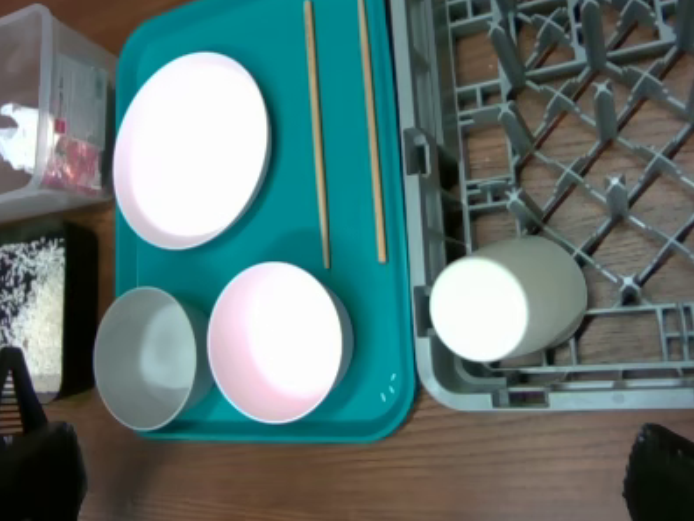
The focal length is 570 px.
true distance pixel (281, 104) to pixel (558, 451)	35.4 cm
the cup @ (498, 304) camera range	29.6 cm
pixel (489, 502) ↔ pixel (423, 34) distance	32.0 cm
